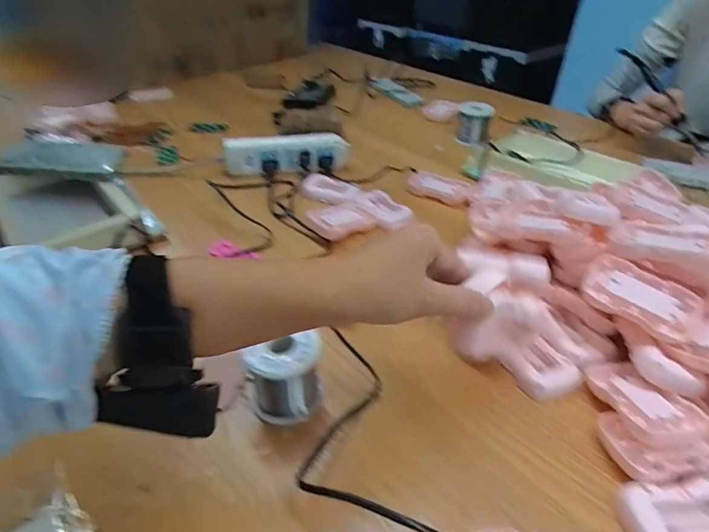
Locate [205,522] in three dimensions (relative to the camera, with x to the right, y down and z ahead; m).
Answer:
(-0.102, 0.176, 0.302)

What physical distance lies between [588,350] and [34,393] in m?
0.420

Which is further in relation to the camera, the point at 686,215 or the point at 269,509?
the point at 686,215

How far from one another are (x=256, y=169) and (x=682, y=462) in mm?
642

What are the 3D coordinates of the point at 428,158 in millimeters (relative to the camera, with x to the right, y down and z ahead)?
(142, -206, 845)

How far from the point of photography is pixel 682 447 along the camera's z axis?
324 mm

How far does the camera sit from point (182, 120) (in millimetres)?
897

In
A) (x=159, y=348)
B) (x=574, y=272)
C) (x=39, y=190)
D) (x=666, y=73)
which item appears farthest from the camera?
(x=666, y=73)

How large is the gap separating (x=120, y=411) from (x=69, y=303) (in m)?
0.074

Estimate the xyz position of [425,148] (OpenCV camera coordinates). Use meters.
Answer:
(0.137, -0.227, 0.850)

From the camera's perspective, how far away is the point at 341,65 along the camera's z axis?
1197mm

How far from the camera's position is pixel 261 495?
12.62 inches

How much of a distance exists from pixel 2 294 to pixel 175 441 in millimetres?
186

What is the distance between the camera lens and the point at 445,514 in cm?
32.2

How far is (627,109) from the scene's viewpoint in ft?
2.676

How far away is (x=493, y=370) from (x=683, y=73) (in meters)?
0.836

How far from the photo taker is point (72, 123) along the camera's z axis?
85.1 centimetres

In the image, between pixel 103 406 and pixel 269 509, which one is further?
pixel 269 509

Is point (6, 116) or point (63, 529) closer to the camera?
point (63, 529)

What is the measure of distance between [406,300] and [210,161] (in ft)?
1.930

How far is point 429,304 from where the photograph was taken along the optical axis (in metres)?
0.270

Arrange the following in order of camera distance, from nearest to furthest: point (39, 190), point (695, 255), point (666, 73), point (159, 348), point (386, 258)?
point (159, 348) → point (386, 258) → point (695, 255) → point (39, 190) → point (666, 73)

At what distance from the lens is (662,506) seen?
301 millimetres
